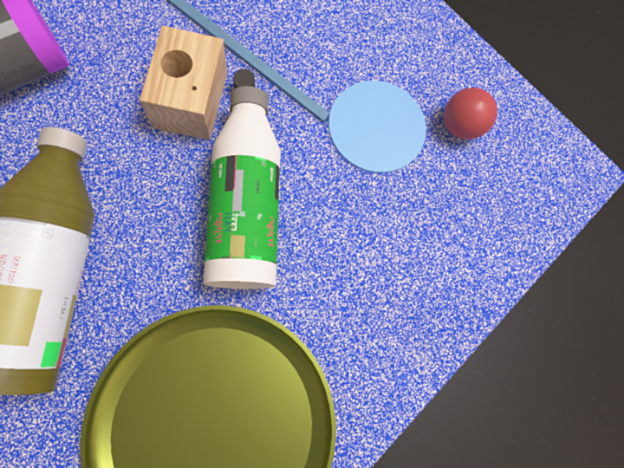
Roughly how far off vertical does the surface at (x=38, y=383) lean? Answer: Approximately 25°.
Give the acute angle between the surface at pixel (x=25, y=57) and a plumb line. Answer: Approximately 24°.
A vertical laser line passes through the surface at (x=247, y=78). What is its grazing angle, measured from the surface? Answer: Approximately 90°.
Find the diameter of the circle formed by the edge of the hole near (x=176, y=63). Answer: Approximately 23 mm.
